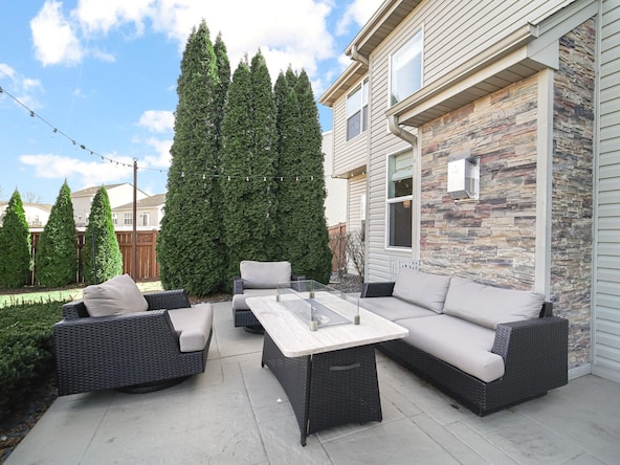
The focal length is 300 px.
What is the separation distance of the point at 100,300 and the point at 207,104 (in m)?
4.97

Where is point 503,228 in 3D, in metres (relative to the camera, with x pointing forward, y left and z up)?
(3.11, -2.06, 0.04)

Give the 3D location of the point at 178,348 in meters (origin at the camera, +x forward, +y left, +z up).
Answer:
(2.64, 1.14, -1.01)

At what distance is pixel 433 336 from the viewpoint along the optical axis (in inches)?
103

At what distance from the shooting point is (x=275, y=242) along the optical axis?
6779 millimetres

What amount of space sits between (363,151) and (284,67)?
9.56 ft

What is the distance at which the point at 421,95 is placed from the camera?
3704mm

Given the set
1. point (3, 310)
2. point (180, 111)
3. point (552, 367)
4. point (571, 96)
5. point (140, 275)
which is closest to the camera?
point (552, 367)

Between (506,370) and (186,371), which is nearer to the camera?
(506,370)

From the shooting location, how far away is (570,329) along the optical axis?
9.22 feet

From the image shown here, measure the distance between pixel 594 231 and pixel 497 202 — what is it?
0.93m

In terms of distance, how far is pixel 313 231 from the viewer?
683 cm

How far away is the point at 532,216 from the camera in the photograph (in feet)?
9.24

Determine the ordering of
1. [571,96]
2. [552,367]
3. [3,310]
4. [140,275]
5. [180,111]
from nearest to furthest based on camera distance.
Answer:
[552,367]
[571,96]
[3,310]
[180,111]
[140,275]

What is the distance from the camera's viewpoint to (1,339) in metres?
2.48

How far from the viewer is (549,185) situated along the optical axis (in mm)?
2702

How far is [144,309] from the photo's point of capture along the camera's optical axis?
3.20 metres

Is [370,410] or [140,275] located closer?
[370,410]

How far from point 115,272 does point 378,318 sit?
25.0ft

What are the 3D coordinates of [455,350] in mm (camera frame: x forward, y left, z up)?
(2358, -1166, -945)

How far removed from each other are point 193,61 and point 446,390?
7227 millimetres

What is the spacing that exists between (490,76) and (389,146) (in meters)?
3.03

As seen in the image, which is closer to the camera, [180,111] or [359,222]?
[180,111]
